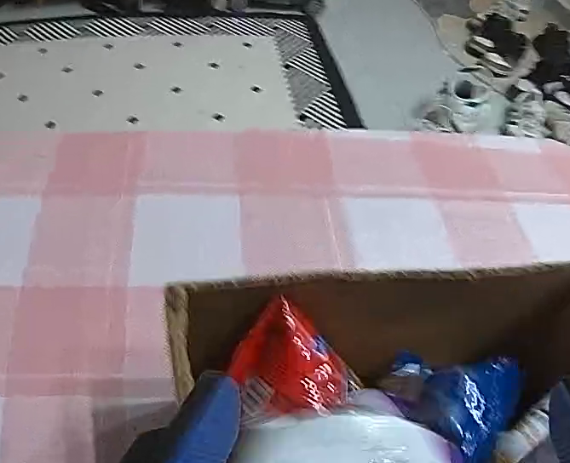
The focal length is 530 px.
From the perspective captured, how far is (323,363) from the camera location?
19.9 cm

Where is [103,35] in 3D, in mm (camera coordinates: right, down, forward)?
(-541, -552, 1377)

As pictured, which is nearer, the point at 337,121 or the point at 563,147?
the point at 563,147

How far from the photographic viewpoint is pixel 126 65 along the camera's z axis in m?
1.28

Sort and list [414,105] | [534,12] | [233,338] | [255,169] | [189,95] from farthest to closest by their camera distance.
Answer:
1. [534,12]
2. [414,105]
3. [189,95]
4. [255,169]
5. [233,338]

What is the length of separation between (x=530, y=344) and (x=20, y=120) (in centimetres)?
116.1

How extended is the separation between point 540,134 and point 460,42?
601mm

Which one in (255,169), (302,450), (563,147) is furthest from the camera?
(563,147)

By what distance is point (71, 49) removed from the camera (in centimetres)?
130.7

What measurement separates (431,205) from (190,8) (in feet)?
4.51

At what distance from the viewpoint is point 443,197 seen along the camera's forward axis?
40.8cm

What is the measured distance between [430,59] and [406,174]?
1.29 meters

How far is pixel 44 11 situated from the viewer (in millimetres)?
1447

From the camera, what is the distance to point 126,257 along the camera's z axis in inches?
13.09

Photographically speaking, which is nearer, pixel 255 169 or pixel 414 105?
pixel 255 169

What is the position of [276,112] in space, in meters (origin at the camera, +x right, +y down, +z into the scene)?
(-0.025, -0.276, 1.211)

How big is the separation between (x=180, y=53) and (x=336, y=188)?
1.10m

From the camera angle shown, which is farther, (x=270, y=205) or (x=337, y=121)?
(x=337, y=121)

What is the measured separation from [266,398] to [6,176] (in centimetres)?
29.0

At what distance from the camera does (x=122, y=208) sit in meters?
0.36

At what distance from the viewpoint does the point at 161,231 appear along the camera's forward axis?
350 mm

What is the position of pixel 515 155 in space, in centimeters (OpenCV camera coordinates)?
(21.7, -7.5, 46.4)

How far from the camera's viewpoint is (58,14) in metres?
1.44
